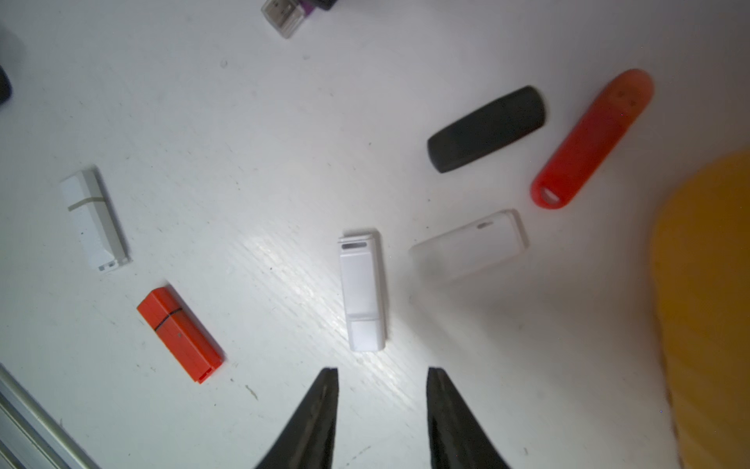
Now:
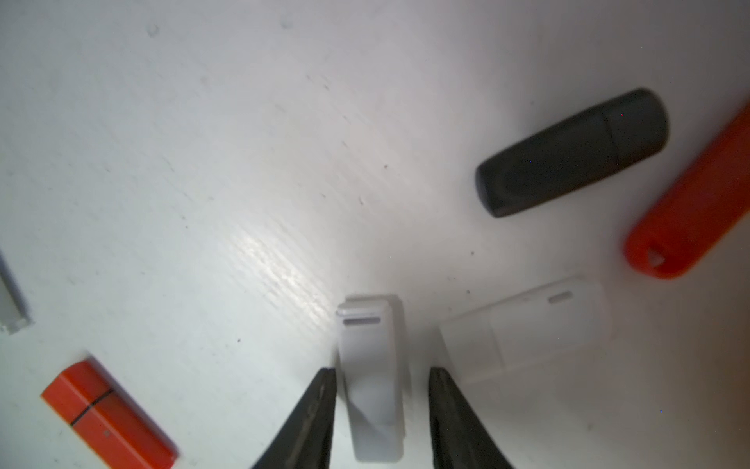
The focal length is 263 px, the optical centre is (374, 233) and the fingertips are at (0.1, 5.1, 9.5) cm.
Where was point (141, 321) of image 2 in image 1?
[204, 257]
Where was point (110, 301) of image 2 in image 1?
[185, 243]
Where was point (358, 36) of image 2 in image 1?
[351, 64]
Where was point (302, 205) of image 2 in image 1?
[315, 172]
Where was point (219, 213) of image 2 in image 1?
[261, 179]
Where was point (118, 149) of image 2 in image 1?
[197, 139]
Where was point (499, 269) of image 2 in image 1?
[447, 210]
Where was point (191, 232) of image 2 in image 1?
[241, 193]
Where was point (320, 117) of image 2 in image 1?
[327, 114]
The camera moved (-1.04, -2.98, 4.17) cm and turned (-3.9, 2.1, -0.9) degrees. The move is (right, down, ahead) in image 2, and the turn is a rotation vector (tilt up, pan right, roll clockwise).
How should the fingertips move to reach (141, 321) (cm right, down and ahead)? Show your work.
In image 1: (204, 257)
Lens distortion: small
With the camera's turn undone = (204, 257) rotated by (3.9, -2.1, 0.9) degrees = (190, 237)
Shift in y = 237 − 321 = -84 px
Pixels from centre = 237 − 233 = 4 px
Depth = (focal length × move down − pixels from centre × move ahead) / shift = (263 × (-2.98) − 4 × 4.17) / (-84) = (-783.74 − 16.68) / (-84) = -800.42 / (-84) = 9.5 cm
Right of the camera ≈ -8.5 cm
Down from the camera ≈ 3.0 cm
Offset = (right, down, depth) − fingertips = (-8.5, 3.0, 9.5) − (0.1, 5.1, 9.5) = (-8.6, -2.1, 0.0) cm
Between the fingers? no
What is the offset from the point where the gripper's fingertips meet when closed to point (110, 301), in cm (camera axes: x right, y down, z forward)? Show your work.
In image 1: (185, 243)
Lens distortion: small
With the camera's turn undone = (185, 243) rotated by (3.9, -2.1, 0.9) degrees = (170, 222)
Shift in y = 222 − 301 = -79 px
Pixels from centre = 222 − 233 = -11 px
Depth = (focal length × move down − pixels from centre × move ahead) / shift = (263 × (-2.98) − (-11) × 4.17) / (-79) = (-783.74 − (-45.87)) / (-79) = -737.87 / (-79) = 9.3 cm
Right of the camera = (x − centre x) × depth / focal length = (110 − 374) × 9.3 / 263 = -9.3 cm
Down from the camera = (y − centre y) × depth / focal length = (301 − 233) × 9.3 / 263 = 2.4 cm
Offset = (right, down, depth) − fingertips = (-9.3, 2.4, 9.3) − (0.1, 5.1, 9.5) = (-9.4, -2.7, -0.2) cm
Between the fingers? no
